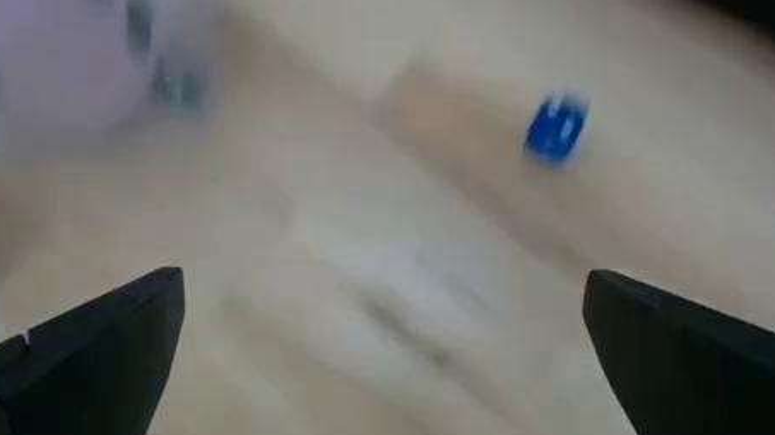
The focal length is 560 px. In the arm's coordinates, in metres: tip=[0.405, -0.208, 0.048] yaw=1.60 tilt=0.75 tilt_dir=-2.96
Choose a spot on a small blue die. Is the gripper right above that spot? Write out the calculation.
Small blue die: pixel (556, 127)
Spot straight below the gripper: (397, 332)
Error right in the image ≈ 0.050 m
Error up in the image ≈ 0.057 m
Image right, in the arm's axes = (cos(yaw), sin(yaw)) = (cos(1.60), sin(1.60)) = (-0.029, 1.000)
Image up, in the arm's axes = (-sin(yaw), cos(yaw)) = (-1.000, -0.029)
Move = error right × image right + error up × image up = 0.050 × (-0.029, 1.000) + 0.057 × (-1.000, -0.029) = (-0.058, 0.048) m
New position = tip + move = (0.405, -0.208) + (-0.058, 0.048) = (0.347, -0.160) m
Length of the move = √((-0.058)² + 0.048²) = 0.075 m
Lined up (within 0.02 m)? 0.075 ≥ 0.02, so no
